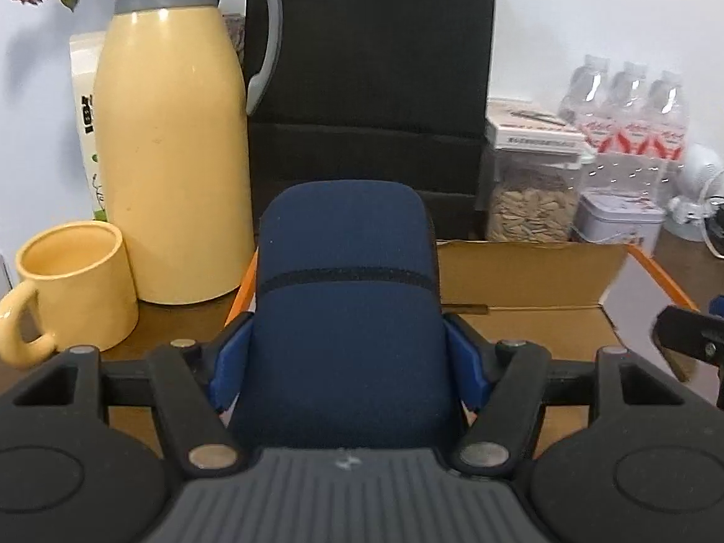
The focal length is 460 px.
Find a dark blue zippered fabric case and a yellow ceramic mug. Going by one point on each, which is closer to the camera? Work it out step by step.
Dark blue zippered fabric case: at (346, 289), depth ≈ 12.7 cm
Yellow ceramic mug: at (71, 289), depth ≈ 29.0 cm
Comparison: 12.7 < 29.0
Closer to the camera: dark blue zippered fabric case
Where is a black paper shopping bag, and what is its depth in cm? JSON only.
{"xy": [371, 72], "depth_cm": 45.5}
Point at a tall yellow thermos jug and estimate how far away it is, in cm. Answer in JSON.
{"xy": [173, 139], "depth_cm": 33.7}
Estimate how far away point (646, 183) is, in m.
0.539
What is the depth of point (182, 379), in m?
0.082
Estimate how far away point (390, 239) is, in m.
0.138
